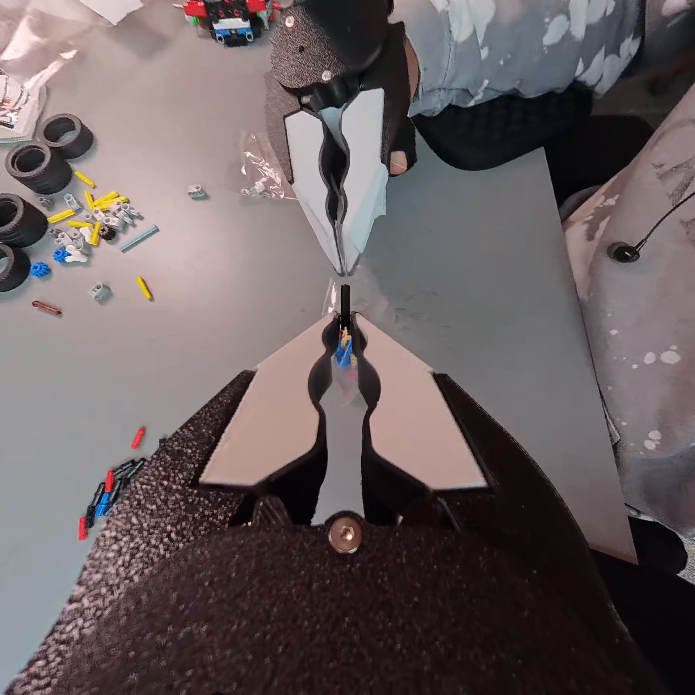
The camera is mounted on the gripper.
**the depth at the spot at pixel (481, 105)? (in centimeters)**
28.3 centimeters

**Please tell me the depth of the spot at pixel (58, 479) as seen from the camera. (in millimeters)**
229 millimeters

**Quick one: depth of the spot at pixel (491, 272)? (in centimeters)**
26.6 centimeters

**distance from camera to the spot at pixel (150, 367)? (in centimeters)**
24.9 centimeters

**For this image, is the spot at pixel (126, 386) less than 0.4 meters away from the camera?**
yes

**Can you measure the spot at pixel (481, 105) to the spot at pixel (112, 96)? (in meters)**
0.389 meters

